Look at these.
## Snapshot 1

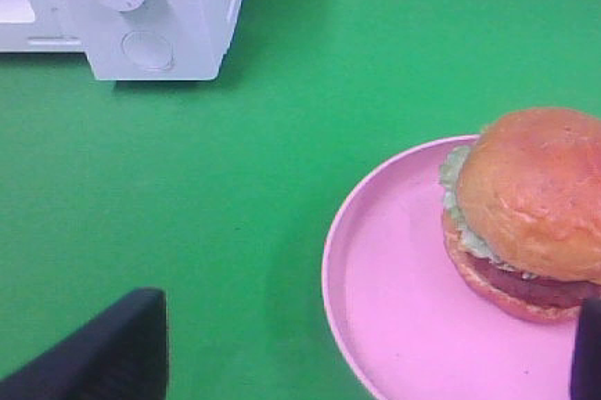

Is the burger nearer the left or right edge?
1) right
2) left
1

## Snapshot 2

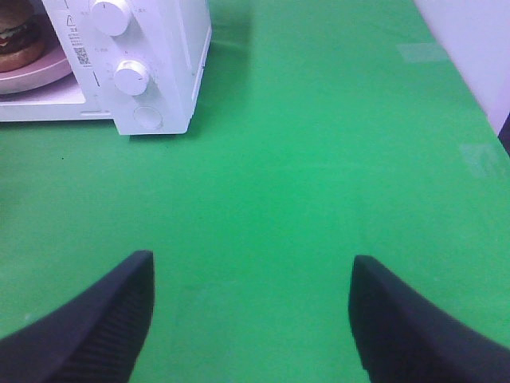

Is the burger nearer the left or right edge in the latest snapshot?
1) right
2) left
2

